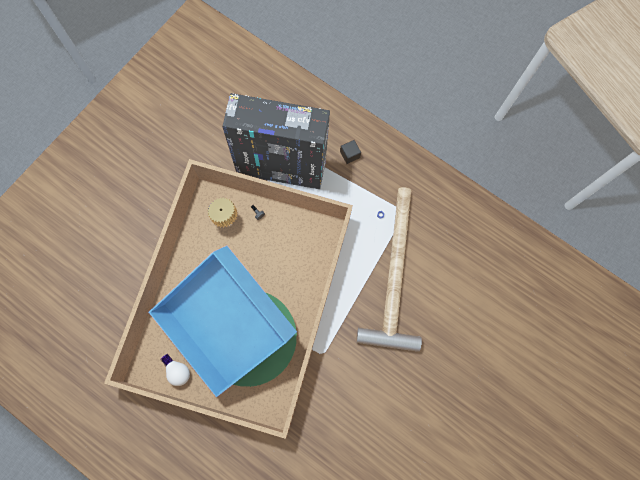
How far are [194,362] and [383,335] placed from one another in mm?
321

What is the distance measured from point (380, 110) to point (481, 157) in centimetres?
37.7

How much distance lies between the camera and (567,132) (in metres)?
1.978

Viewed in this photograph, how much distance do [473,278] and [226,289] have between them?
17.65 inches

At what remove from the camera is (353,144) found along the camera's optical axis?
1.088 m

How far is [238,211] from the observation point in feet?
3.517

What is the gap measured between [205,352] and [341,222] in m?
0.336

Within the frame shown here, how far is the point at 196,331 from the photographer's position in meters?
0.966

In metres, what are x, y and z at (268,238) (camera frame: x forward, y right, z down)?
(1.060, -0.094, -0.003)

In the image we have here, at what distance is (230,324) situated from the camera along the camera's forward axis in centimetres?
94.1

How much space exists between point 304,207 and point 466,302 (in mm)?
341

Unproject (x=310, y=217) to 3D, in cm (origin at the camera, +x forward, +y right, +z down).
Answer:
(107.2, -1.8, -4.2)

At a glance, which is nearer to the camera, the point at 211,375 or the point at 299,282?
the point at 211,375

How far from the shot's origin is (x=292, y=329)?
0.903 meters

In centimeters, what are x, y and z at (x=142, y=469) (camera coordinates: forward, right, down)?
(95.5, -29.3, 37.9)

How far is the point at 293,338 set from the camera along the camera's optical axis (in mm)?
993

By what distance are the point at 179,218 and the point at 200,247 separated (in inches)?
2.53

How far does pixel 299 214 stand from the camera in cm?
107.3

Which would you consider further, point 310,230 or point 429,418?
point 310,230

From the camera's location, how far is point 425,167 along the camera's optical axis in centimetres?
111.1

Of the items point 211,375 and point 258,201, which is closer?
point 211,375
